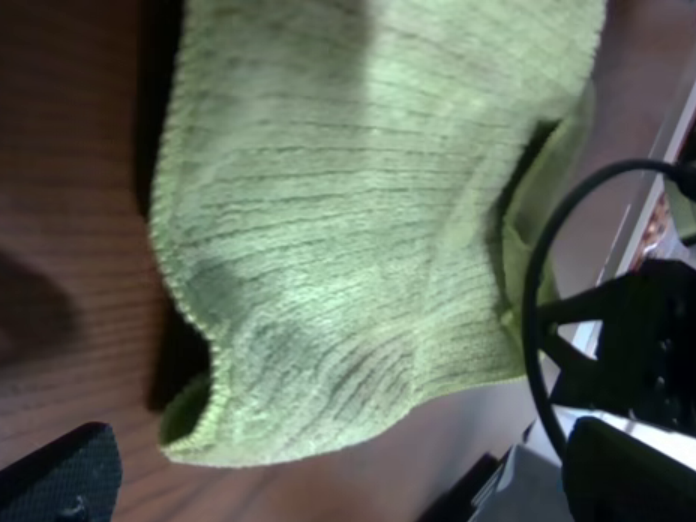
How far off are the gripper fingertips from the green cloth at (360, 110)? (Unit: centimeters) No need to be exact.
10 cm

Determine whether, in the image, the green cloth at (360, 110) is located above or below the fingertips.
above

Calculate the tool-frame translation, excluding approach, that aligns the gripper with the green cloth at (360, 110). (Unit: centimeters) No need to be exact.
1 cm to the right / 5 cm up

